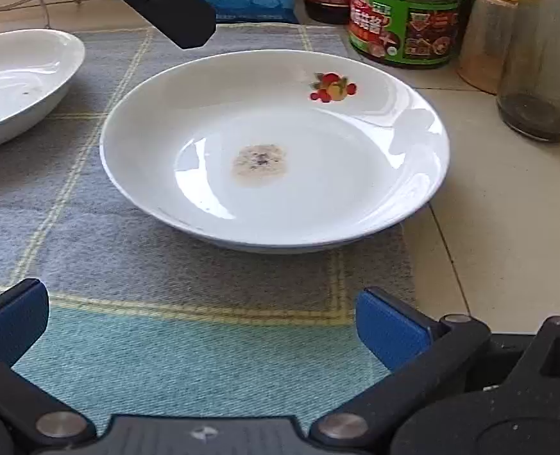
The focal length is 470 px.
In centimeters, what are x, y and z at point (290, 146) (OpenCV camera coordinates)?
(0.7, -4.6, 27.4)

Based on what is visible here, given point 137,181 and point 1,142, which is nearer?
point 137,181

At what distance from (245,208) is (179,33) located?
0.365 feet

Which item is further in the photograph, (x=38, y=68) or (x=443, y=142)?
(x=38, y=68)

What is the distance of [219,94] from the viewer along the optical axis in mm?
297

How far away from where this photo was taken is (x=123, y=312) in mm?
191

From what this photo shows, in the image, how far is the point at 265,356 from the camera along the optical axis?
0.182m

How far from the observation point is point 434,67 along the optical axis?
14.77 inches

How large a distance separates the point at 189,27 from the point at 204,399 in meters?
0.128

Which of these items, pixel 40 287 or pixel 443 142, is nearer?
pixel 40 287

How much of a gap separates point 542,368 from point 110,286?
6.93 inches

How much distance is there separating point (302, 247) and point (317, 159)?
0.319 feet

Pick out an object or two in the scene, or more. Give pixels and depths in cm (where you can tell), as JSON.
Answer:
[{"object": "round plate", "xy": [275, 153], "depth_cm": 26.9}, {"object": "glass bottle", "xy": [554, 25]}, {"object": "desk", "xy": [541, 249], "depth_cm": 23.0}, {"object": "grey mat", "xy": [15, 211], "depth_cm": 23.0}]

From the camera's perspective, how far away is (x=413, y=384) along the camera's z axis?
0.238 ft

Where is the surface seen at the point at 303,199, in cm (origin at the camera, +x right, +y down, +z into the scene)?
(1.2, -1.4, 24.0)

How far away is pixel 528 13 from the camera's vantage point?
266 mm

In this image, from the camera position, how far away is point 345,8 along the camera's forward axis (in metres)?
0.428

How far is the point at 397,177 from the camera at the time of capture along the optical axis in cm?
23.9
